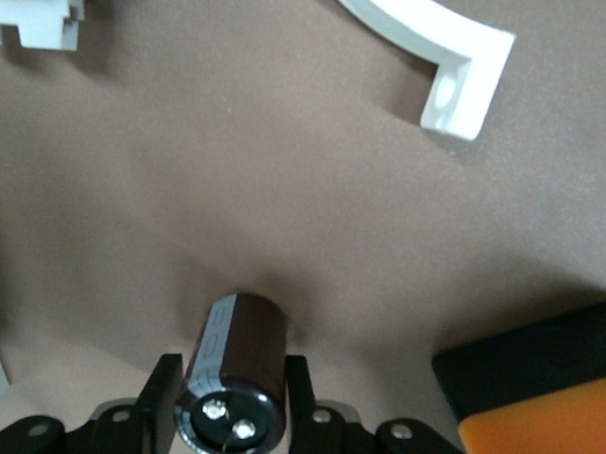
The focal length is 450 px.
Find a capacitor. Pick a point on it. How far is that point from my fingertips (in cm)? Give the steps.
Where the fingertips would meet: pixel (232, 396), depth ≈ 16.4 cm
Capacitor: pixel (232, 373), depth ≈ 11.7 cm
Forward = object depth − fingertip depth = 11.7 − 16.4 = -4.7 cm
Right of the fingertips ≈ 0.3 cm
Down from the fingertips ≈ -2.4 cm
Straight-line distance = √(forward² + right² + down²) = √((-4.7)² + 0.3² + (-2.4)²) = 5.3 cm
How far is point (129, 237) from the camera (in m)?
0.150
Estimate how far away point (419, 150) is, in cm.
13.5
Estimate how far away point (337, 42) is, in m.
0.127
